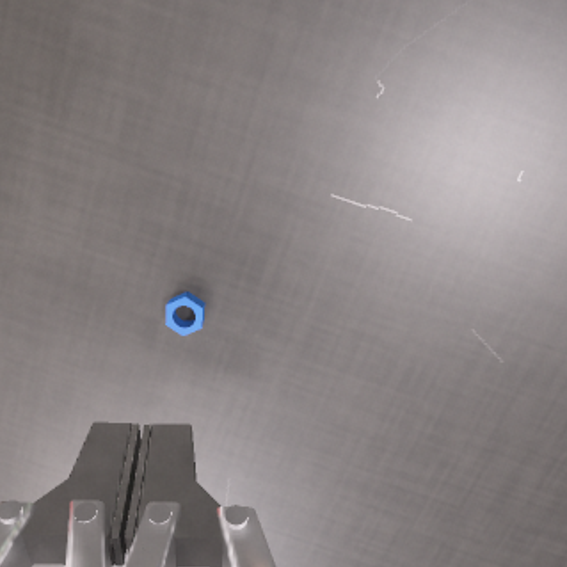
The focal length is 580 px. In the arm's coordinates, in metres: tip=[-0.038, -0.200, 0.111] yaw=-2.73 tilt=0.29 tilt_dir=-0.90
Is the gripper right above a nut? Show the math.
Nut: pixel (176, 320)
Going straight down, the gripper lands at: (185, 334)
Error right in the image: about -0.003 m
Error up in the image: about 0.005 m
Image right, in the arm's axes = (cos(yaw), sin(yaw)) = (cos(-2.73), sin(-2.73)) = (-0.916, -0.400)
Image up, in the arm's axes = (-sin(yaw), cos(yaw)) = (0.400, -0.916)
Move = error right * image right + error up * image up = -0.003 * (-0.916, -0.400) + 0.005 * (0.400, -0.916) = (0.005, -0.003) m
New position = tip + move = (-0.038, -0.200) + (0.005, -0.003) = (-0.033, -0.203) m
Length of the move = sqrt(0.005^2 + (-0.003)^2) = 0.006 m
Lined up (within 0.02 m)? 0.006 < 0.02, so yes
